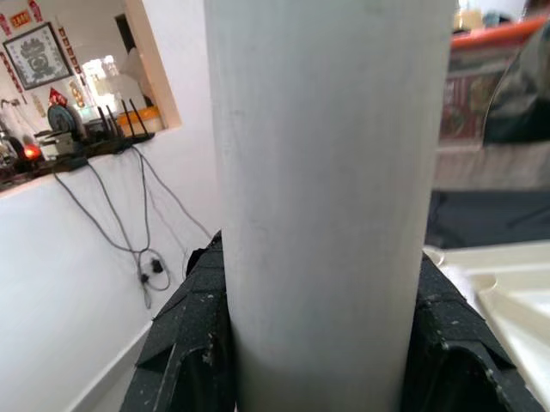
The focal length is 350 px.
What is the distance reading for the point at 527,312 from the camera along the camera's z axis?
15.09 inches

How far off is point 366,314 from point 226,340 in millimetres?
27

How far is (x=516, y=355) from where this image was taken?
1.125ft

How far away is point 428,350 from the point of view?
2.42 inches

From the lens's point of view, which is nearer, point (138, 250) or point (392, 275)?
point (392, 275)

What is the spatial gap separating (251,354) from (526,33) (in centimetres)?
102.6

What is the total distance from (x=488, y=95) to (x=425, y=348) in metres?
0.985

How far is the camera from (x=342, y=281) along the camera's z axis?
5.5 centimetres

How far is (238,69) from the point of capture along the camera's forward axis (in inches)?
2.07

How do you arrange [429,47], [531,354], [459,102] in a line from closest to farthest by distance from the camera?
[429,47] → [531,354] → [459,102]

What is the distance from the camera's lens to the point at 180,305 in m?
0.068

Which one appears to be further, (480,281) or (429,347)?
(480,281)

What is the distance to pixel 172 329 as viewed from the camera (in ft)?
0.206

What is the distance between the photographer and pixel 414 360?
6.5 centimetres

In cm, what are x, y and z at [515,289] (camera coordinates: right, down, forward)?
(28.3, 10.4, 41.3)

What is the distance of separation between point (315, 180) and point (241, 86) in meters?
0.018

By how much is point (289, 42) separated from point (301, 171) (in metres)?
0.018

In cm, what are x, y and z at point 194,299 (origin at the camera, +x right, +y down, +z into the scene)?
(-1.6, 1.9, 6.9)

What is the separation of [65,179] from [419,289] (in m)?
1.104

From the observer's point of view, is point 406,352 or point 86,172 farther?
point 86,172

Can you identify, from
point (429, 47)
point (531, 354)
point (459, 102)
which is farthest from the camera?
point (459, 102)

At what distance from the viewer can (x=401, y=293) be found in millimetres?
59

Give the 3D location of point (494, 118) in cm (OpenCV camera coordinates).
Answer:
(54.6, -20.5, 87.1)
